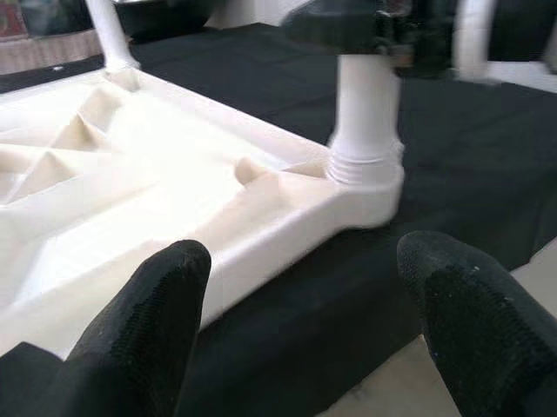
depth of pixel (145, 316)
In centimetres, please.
6.5

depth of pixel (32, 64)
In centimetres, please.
78.7

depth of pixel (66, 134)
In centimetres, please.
33.2

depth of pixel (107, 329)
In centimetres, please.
6.1

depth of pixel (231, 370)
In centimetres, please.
18.5

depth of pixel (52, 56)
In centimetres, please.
79.5

